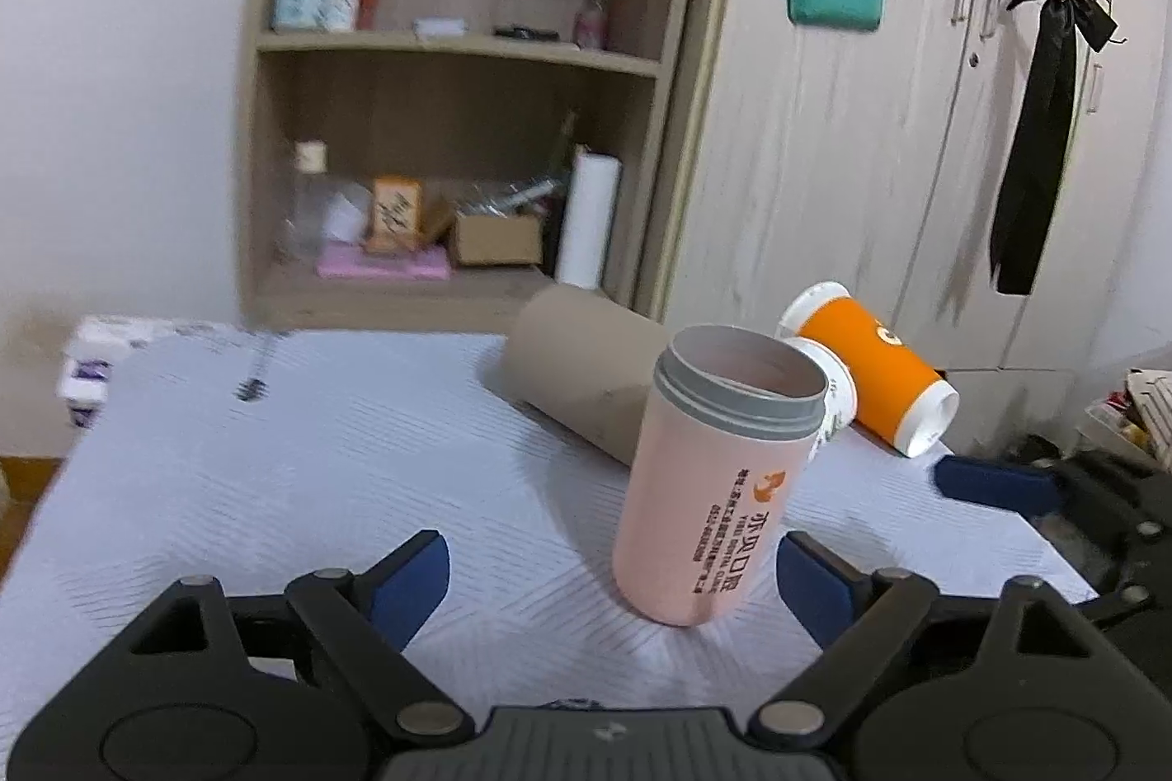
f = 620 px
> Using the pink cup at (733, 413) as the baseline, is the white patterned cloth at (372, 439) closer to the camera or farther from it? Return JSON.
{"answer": "farther"}
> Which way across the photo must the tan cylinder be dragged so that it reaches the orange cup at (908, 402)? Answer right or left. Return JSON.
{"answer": "right"}
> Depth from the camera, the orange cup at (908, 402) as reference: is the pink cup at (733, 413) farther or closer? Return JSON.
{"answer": "closer"}
